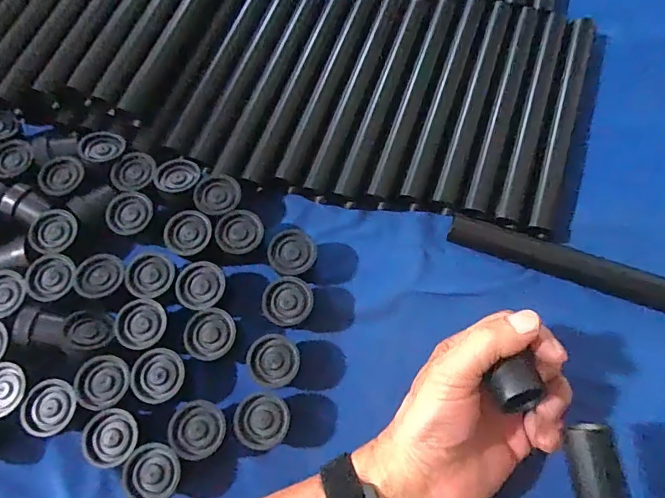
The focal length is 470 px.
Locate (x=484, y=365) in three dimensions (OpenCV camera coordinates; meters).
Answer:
(0.084, 0.064, 0.259)

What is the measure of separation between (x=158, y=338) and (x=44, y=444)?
10.4 cm

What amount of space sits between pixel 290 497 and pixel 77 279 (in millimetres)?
214

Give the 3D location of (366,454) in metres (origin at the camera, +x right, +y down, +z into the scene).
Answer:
(0.020, 0.123, 0.280)

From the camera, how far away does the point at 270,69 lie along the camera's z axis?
0.431 m

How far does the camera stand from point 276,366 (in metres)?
0.322

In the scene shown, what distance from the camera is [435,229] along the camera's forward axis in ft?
1.235

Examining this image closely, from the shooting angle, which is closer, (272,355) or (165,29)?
(272,355)

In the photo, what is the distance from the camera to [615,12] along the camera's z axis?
0.503 m

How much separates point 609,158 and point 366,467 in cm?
33.2

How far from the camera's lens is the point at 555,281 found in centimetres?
36.3

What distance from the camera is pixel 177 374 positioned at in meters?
0.320

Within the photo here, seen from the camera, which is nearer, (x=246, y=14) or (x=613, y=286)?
(x=613, y=286)

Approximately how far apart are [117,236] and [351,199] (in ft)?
0.604

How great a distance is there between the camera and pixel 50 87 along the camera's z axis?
40.6 cm

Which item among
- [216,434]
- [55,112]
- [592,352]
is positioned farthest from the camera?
[55,112]

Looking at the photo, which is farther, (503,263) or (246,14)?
(246,14)

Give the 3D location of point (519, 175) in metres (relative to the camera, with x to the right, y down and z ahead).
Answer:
(0.152, -0.060, 0.381)

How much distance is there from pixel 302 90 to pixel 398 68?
3.60 inches

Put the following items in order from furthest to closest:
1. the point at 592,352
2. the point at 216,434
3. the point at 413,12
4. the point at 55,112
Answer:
1. the point at 413,12
2. the point at 55,112
3. the point at 592,352
4. the point at 216,434

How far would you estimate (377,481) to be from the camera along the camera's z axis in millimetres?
266

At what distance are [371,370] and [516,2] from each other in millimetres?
375

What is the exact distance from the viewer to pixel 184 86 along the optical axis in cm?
42.0
